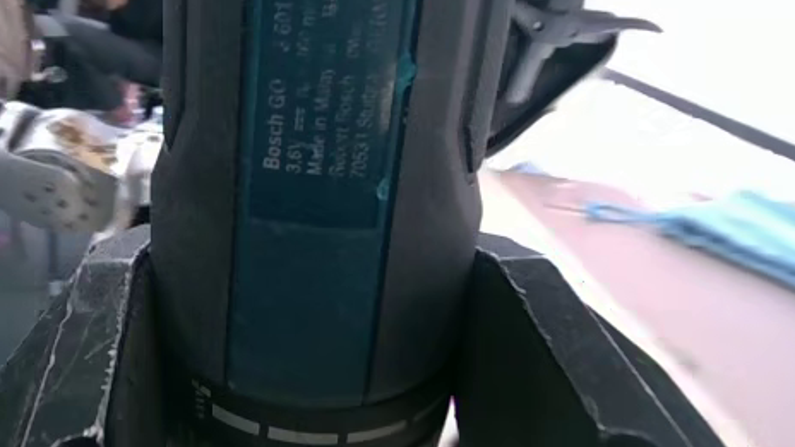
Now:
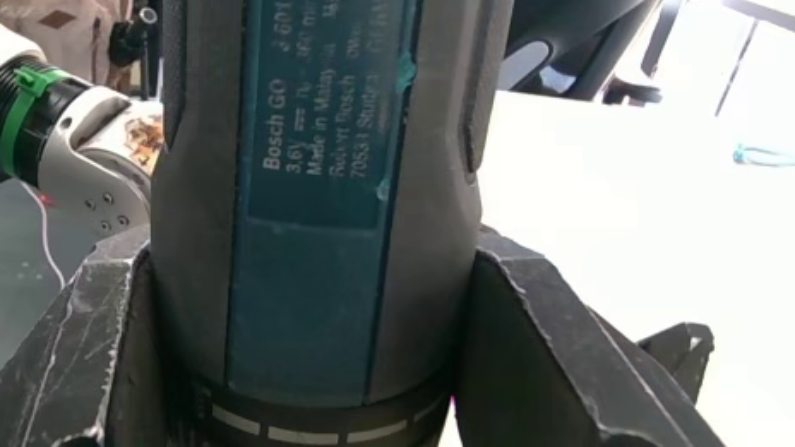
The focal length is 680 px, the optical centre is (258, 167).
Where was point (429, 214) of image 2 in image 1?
on the gripper
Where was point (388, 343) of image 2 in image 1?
on the gripper
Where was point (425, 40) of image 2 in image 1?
on the gripper
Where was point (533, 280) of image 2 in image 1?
on the gripper
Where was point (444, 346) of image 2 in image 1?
on the gripper
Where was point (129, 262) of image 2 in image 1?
on the gripper
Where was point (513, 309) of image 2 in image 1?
on the gripper
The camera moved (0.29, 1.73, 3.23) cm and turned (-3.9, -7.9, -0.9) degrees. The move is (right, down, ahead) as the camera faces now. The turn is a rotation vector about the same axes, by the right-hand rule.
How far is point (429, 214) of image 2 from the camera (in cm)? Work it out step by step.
Match in image 1: it moves with the camera, so can't triangulate
Depth by eye ≈ 6.6 cm
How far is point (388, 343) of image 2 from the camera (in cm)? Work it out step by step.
Match in image 1: it moves with the camera, so can't triangulate
Depth by eye ≈ 7.0 cm
